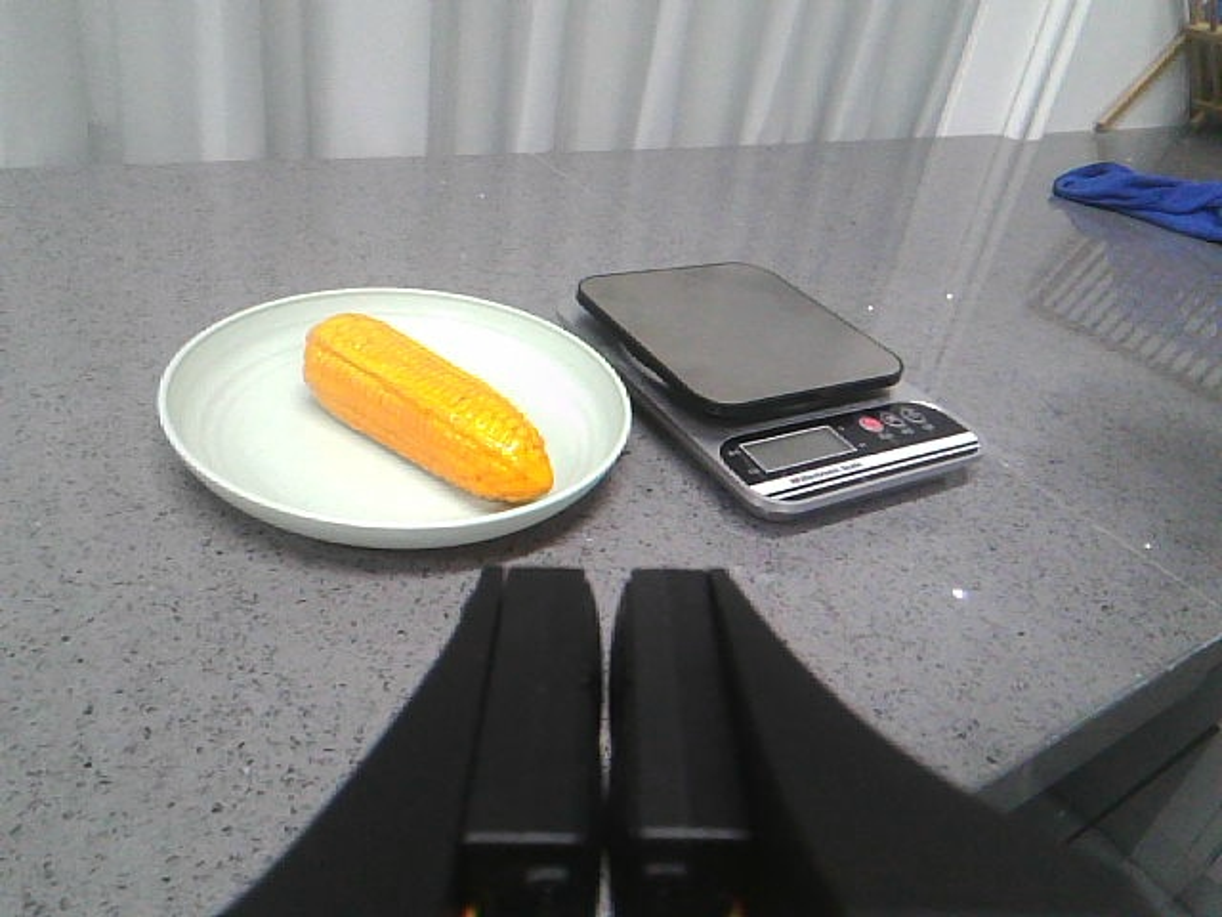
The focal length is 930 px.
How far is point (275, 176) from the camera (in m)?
0.693
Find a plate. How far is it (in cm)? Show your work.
Pixel: (243, 421)
Endpoints: (159, 418), (629, 418)
Size in pixels = 629 − 159 = 470 px
Actual size ≈ 18.8 cm
Distance from the camera = focal length × actual size / size in pixels = 930 × 18.8 / 470 = 37.2 cm
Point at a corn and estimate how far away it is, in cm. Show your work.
Pixel: (375, 377)
Endpoints: (404, 455), (455, 366)
Size in pixels = √((455 − 404)² + (455 − 366)²) = 103 px
Actual size ≈ 4.3 cm
Distance from the camera = focal length × actual size / size in pixels = 930 × 4.3 / 103 = 38.8 cm
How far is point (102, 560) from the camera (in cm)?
33.2
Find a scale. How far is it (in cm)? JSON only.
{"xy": [795, 409], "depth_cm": 44.8}
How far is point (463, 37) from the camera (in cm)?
76.6
